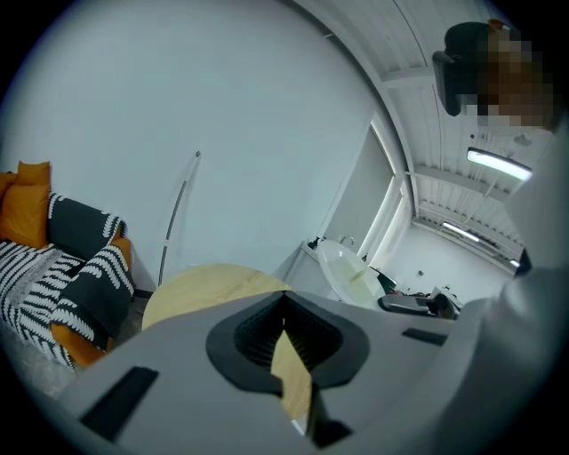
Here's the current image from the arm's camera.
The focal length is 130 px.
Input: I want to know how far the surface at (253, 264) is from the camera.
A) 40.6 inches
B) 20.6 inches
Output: A) 40.6 inches
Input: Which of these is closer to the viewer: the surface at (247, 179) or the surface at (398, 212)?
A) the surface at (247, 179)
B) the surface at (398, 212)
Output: A) the surface at (247, 179)
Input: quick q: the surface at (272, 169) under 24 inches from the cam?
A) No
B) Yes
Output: A) No
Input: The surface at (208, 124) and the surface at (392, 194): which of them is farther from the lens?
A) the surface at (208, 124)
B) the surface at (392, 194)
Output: B) the surface at (392, 194)
